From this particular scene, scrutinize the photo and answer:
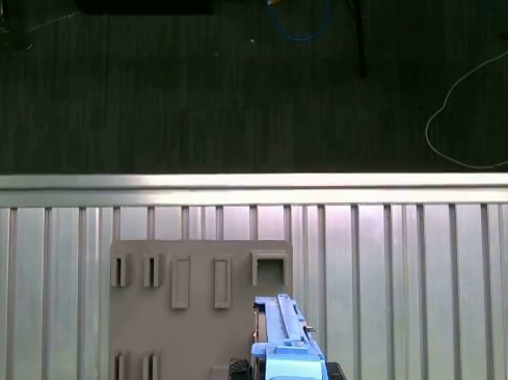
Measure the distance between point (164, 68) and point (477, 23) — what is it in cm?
107.1

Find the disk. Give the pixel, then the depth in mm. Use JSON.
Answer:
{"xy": [287, 355], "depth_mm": 130}

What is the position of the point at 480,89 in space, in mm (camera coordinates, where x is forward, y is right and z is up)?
(1374, 764, 338)

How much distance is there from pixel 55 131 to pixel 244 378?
136.4 centimetres

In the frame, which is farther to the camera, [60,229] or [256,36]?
[256,36]

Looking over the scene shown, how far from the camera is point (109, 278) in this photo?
47.2 cm

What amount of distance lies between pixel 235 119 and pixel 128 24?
46.7cm

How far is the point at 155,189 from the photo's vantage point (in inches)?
19.00

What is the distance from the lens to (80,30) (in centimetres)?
134.9

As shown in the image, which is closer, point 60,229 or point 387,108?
point 60,229

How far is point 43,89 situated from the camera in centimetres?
132.9

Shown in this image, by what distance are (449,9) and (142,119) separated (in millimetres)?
1097

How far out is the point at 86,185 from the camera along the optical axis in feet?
1.578

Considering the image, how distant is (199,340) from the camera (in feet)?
1.501

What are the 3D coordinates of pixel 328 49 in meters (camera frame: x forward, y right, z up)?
(1.366, 0.247, 0.464)

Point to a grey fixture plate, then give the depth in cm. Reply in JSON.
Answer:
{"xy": [189, 313], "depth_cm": 45.9}

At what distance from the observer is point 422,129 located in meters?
1.354

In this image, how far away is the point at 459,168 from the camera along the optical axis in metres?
1.349
